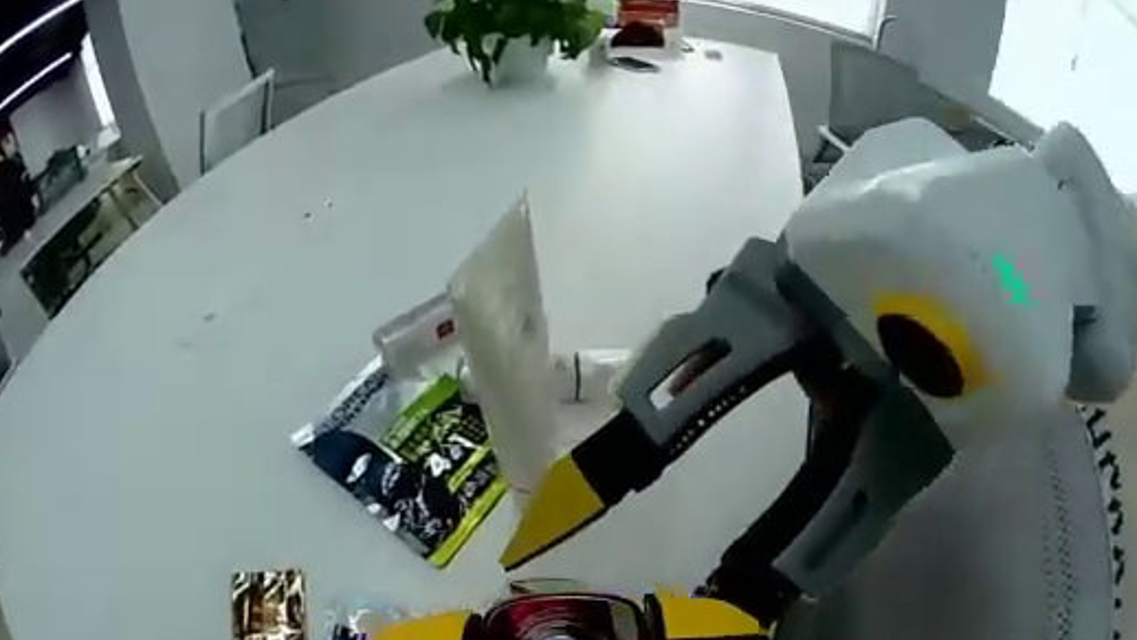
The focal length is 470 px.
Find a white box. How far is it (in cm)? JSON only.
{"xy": [416, 328], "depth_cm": 34.6}
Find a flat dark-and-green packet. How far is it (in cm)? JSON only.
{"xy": [412, 458], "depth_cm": 29.9}
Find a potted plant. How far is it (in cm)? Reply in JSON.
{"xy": [511, 9], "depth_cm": 69.7}
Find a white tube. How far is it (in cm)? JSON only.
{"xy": [504, 333], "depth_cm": 16.0}
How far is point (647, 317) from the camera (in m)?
0.383
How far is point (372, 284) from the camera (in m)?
0.428
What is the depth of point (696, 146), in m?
0.625
